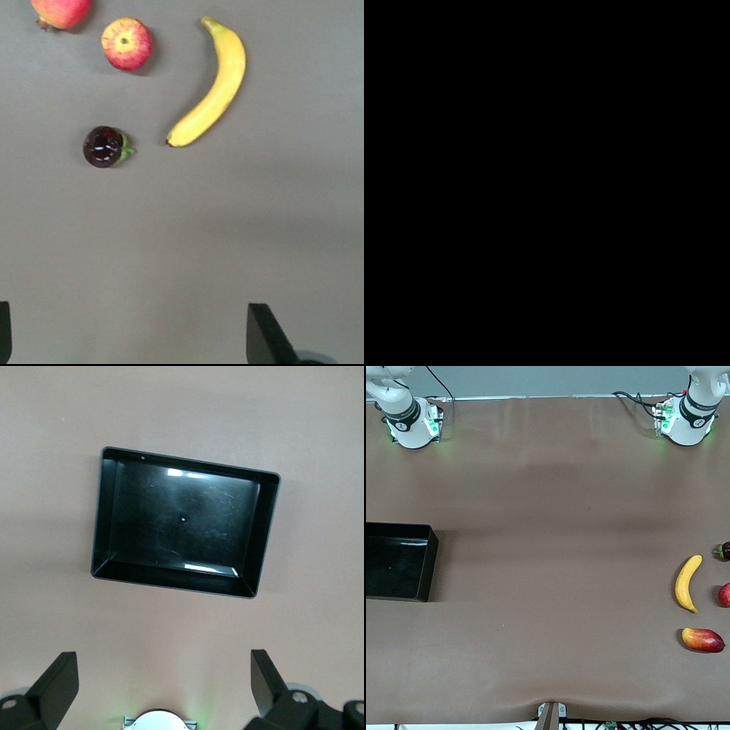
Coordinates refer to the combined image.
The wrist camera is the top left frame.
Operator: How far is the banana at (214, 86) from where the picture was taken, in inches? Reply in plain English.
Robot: Around 22.3 in.
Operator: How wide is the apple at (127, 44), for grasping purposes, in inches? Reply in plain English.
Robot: 2.7 in wide.
